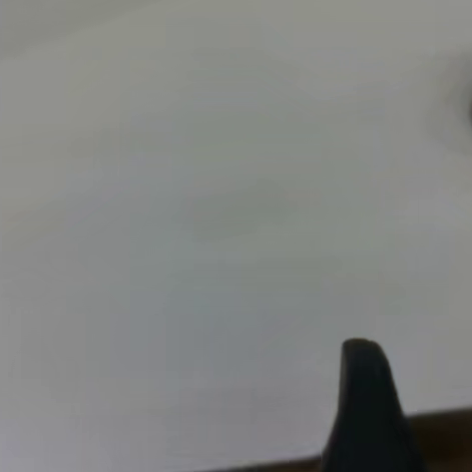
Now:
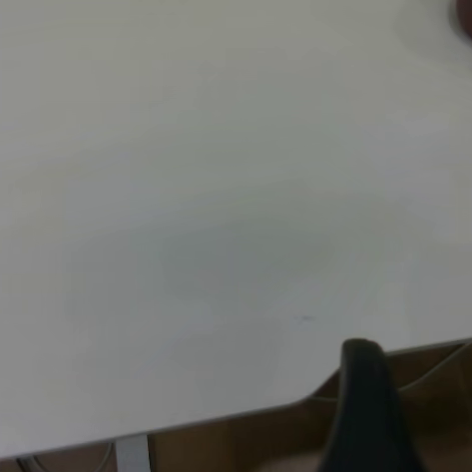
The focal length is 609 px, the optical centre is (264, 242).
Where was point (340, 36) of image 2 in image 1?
[371, 125]
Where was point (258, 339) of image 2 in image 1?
[287, 400]
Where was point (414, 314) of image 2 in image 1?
[424, 386]
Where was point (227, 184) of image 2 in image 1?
[265, 256]
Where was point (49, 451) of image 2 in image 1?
out of view
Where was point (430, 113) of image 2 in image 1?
[448, 201]
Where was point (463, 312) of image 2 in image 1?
[467, 387]
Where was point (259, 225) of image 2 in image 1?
[292, 295]
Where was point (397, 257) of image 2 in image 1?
[412, 333]
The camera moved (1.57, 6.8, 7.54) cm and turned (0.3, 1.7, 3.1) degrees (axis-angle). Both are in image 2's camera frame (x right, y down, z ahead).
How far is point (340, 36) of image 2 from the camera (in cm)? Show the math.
Match in image 1: (371, 125)
Lens distortion: small
With the camera's turn undone = (371, 125) rotated by (-0.3, -1.7, -3.1) degrees = (346, 124)
Disparity in y = 124 - 36 = 88 px
Pixels from centre = 124 - 242 = -118 px
Depth = (focal length * move down - pixels from centre * move ahead) / disparity = (609 * 6.8 - (-118) * 7.54) / 88 = (4141.2 - (-889.72)) / 88 = 5030.92 / 88 = 57.2 cm
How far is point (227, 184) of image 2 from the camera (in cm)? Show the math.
Match in image 1: (265, 256)
Lens distortion: small
With the camera's turn undone = (265, 256) rotated by (-0.3, -1.7, -3.1) degrees = (248, 260)
Disparity in y = 260 - 184 = 76 px
Pixels from centre = 260 - 242 = 18 px
Depth = (focal length * move down - pixels from centre * move ahead) / disparity = (609 * 6.8 - 18 * 7.54) / 76 = (4141.2 - 135.72) / 76 = 4005.48 / 76 = 52.7 cm
